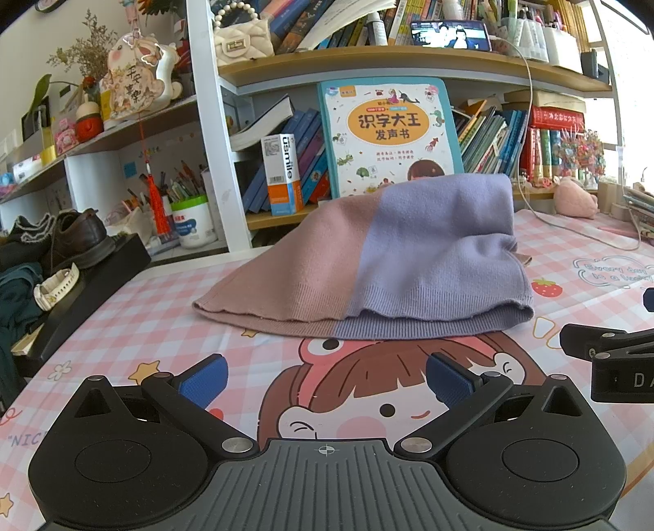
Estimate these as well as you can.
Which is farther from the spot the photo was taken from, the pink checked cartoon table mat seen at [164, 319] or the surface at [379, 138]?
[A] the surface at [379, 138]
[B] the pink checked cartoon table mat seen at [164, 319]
A
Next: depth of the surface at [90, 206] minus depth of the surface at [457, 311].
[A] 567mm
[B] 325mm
B
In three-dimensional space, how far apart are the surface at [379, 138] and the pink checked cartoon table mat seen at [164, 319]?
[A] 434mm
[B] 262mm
A
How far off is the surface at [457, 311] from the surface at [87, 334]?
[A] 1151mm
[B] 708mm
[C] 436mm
C
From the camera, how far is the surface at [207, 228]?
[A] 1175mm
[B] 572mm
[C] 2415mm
B
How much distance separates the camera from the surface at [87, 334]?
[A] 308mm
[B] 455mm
A
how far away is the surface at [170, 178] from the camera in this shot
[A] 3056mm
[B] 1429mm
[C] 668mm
C
